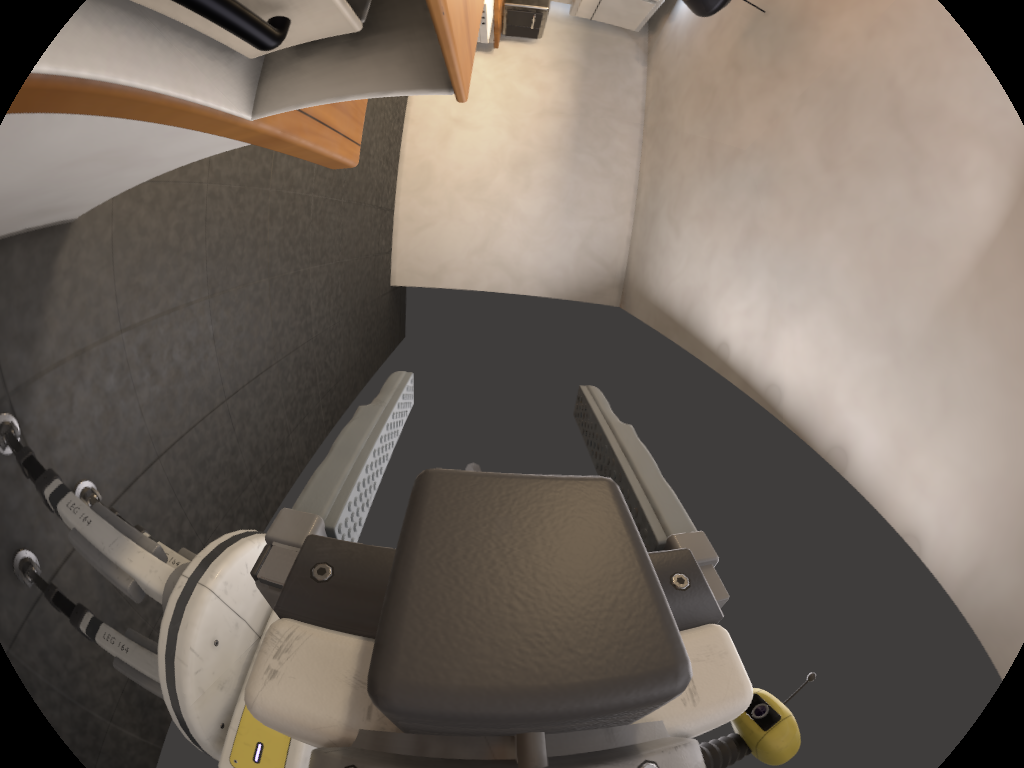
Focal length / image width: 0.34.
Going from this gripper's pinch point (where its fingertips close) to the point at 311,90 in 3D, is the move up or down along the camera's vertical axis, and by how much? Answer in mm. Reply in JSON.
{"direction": "up", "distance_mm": 215}

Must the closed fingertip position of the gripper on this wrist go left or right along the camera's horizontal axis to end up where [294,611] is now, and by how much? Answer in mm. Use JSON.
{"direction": "left", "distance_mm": 28}

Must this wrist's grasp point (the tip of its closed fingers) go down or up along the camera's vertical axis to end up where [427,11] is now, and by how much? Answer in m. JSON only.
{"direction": "up", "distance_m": 0.267}

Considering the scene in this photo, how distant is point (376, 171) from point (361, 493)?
326.7 centimetres

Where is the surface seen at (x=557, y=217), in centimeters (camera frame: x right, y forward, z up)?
(48.3, 335.8, 176.6)

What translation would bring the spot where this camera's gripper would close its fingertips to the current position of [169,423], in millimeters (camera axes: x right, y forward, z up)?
(-1200, 618, -134)

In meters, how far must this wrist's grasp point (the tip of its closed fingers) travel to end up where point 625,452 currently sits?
0.07

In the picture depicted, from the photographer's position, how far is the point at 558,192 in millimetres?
3245

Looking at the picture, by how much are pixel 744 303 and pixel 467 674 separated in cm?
223.0

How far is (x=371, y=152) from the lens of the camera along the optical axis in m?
2.27

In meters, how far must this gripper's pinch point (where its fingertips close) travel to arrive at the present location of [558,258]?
3.67

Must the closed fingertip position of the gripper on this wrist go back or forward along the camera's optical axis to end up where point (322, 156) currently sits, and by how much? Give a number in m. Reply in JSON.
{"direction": "forward", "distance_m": 0.144}

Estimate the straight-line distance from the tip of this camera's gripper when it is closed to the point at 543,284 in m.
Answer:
3.67

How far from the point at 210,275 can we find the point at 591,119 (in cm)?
371.8

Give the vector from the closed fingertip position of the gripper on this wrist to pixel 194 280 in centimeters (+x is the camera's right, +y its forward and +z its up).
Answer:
(-116.4, 68.5, 38.7)

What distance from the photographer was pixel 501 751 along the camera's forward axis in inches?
0.86

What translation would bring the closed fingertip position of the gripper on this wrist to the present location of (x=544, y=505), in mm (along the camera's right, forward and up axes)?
(12, -124, -11)

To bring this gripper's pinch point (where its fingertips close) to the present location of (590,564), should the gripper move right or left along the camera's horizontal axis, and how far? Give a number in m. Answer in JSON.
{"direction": "right", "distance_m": 0.017}

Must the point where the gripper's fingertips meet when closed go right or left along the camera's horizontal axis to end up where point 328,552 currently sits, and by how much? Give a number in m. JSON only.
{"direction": "left", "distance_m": 0.026}

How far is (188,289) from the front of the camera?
32.67 inches
